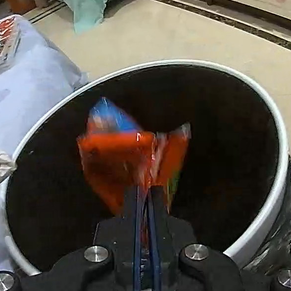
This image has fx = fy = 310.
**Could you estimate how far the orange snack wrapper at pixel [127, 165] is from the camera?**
13.5cm

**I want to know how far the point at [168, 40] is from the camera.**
137.4cm

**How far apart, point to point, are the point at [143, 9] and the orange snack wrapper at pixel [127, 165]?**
178.4cm

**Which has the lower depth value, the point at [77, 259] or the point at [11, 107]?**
the point at [77, 259]

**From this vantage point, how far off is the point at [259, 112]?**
20.2cm

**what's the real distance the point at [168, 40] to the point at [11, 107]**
116.3cm

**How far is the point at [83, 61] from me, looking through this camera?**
148.6cm

